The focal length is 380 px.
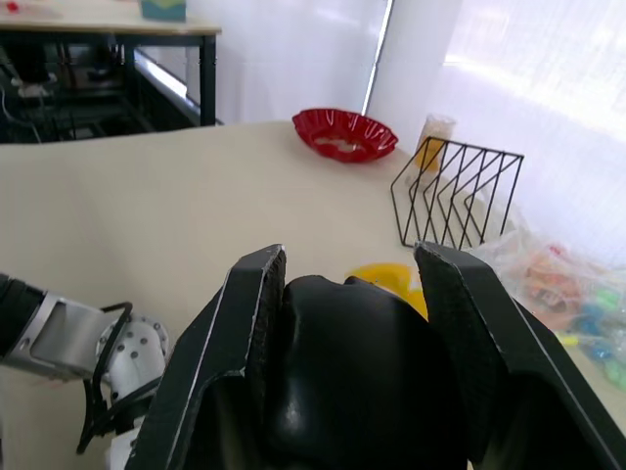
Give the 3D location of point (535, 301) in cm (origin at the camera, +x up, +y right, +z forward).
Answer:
(-9.3, 31.0, 53.2)

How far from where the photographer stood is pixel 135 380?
0.942 ft

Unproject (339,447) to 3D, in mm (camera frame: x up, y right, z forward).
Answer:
(-34, 4, 61)

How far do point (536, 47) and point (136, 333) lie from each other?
2.675 feet

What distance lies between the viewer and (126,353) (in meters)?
0.30

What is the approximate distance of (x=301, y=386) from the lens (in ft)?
0.21

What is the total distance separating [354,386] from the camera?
0.07m

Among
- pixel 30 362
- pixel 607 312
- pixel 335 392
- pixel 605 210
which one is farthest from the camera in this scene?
pixel 605 210

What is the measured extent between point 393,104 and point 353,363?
3.392 ft

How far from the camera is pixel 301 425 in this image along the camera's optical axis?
6.3 cm

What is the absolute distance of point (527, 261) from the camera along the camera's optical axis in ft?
1.92

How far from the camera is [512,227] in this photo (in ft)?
2.29

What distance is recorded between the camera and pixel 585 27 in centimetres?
64.6

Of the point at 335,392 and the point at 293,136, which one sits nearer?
the point at 335,392

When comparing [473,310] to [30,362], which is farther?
[30,362]

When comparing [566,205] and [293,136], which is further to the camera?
[293,136]

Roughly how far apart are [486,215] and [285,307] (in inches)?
28.26

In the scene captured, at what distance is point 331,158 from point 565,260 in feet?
1.55

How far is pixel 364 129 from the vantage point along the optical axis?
932 millimetres

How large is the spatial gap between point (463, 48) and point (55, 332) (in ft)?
2.92

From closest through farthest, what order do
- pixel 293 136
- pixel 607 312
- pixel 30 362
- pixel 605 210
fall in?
pixel 30 362
pixel 607 312
pixel 605 210
pixel 293 136

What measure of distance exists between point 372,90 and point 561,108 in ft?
1.64

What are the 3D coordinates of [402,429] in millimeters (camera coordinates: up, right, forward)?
(-32, 15, 63)
